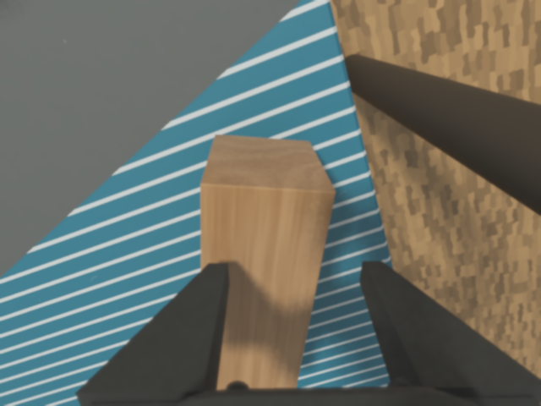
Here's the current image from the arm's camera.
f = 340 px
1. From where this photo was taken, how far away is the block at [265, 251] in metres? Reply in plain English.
The depth is 0.139 m.
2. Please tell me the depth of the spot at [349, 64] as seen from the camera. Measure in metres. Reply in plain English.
Maybe 0.844 m.
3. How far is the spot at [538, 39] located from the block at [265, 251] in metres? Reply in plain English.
Just about 1.165 m.
